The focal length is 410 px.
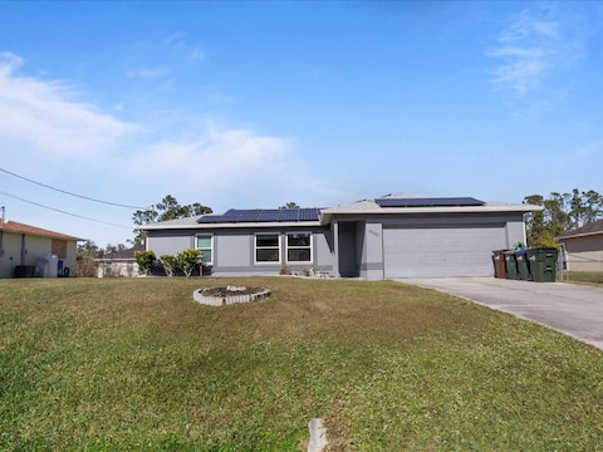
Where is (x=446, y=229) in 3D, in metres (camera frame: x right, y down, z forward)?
(5.74, 0.13, 16.02)

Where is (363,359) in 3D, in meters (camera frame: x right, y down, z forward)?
(0.74, 1.59, 4.80)

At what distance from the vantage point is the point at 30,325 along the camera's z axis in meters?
6.25

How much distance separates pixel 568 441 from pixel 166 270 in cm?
1699

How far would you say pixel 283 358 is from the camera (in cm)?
499

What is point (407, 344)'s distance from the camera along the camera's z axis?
521cm

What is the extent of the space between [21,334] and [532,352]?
6.88 metres

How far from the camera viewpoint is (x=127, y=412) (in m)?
3.99

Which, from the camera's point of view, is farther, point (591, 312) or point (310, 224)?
point (310, 224)

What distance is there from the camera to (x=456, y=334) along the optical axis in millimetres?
5590

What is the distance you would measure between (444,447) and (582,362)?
96.2 inches

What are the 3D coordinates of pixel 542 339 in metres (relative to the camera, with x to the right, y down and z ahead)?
(3.16, 1.50, 5.31)

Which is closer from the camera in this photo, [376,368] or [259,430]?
[259,430]

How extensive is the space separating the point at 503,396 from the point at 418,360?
1.05 m

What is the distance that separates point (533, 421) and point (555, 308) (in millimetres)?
5251

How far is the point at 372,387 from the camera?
13.6 ft

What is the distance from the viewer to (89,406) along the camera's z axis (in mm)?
4120

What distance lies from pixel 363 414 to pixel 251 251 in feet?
48.1

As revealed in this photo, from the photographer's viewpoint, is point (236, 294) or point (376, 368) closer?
point (376, 368)

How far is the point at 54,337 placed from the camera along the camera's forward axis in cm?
585

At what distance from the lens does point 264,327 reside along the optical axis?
606cm

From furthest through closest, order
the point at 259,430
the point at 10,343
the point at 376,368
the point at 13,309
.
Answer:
the point at 13,309
the point at 10,343
the point at 376,368
the point at 259,430

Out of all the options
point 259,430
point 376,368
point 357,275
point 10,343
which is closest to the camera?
point 259,430
